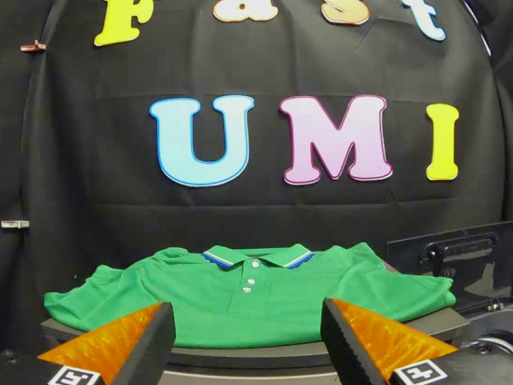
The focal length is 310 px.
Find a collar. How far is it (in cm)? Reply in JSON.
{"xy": [288, 257], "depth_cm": 41.3}
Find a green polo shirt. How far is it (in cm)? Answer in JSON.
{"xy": [246, 295], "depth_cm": 31.7}
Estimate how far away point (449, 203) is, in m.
0.908
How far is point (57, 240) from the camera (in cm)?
90.7
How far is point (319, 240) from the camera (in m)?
0.913
